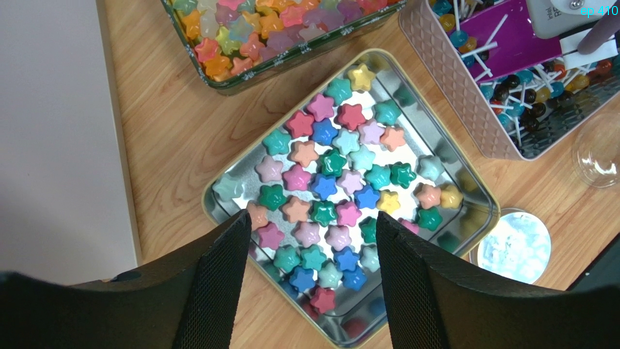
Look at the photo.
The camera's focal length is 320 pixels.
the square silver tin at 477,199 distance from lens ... 28.5 cm
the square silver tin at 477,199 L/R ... right
